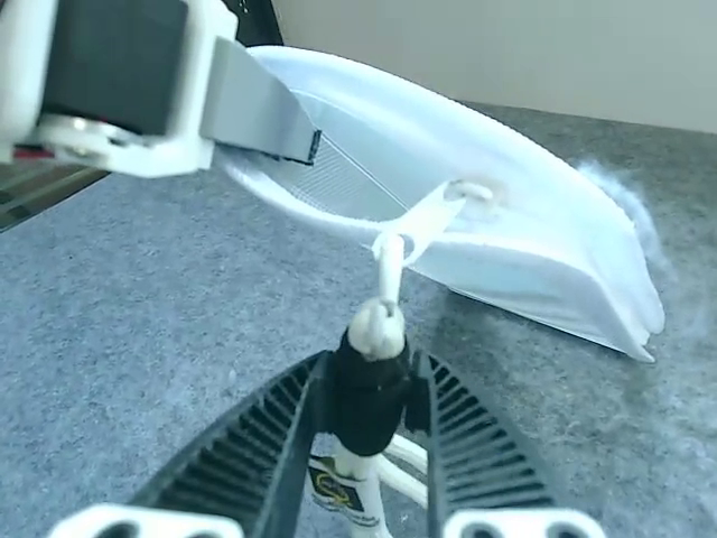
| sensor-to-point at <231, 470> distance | 86 millimetres |
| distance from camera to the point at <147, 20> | 102 millimetres |
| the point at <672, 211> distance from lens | 342 millimetres |
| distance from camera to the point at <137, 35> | 101 millimetres |
